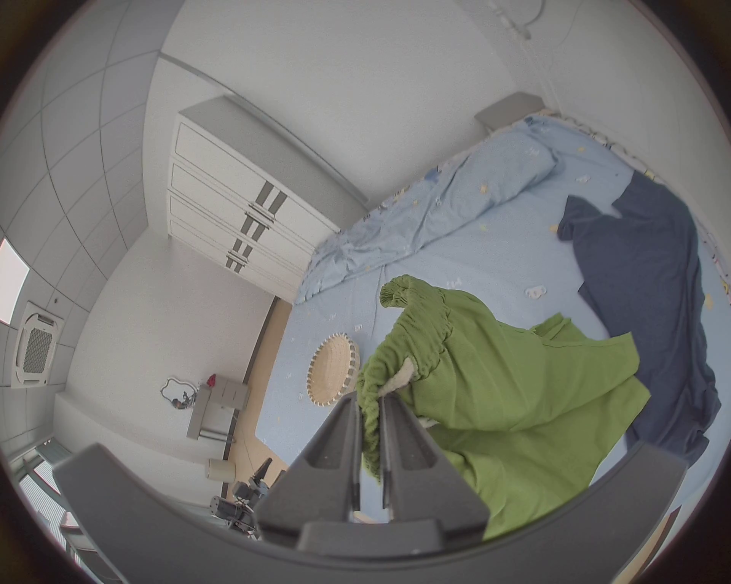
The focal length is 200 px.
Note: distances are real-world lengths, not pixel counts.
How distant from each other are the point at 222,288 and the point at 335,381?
3.076 meters

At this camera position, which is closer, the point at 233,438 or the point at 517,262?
the point at 517,262

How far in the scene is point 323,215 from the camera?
136.5 centimetres

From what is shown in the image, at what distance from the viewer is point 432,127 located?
3.700ft

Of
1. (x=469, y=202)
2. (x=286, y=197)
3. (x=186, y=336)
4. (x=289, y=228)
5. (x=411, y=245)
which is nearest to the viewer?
(x=469, y=202)

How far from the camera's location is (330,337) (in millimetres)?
750

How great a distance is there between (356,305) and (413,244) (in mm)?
348

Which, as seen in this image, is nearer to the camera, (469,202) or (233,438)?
(469,202)

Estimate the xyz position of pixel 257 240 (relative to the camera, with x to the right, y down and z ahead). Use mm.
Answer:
(-985, -473, 1650)

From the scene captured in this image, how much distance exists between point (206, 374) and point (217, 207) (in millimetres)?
2408

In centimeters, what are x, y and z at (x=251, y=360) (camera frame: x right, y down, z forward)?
(-186.2, 111.6, 288.0)

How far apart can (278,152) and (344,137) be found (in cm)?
51.7

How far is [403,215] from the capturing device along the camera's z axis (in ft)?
2.743

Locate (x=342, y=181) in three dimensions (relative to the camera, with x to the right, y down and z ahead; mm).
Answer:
(-196, -973, 1598)

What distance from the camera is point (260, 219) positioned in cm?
143.2

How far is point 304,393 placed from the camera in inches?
31.90

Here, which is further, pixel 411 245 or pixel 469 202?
pixel 411 245

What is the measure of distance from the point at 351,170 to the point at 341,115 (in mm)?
468

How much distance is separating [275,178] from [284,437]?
1.501 meters

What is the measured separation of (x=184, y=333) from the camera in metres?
2.227

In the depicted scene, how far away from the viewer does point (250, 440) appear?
6.534ft

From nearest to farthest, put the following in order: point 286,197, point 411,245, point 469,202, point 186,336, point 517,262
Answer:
1. point 517,262
2. point 469,202
3. point 411,245
4. point 286,197
5. point 186,336

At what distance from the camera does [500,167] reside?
0.523 meters
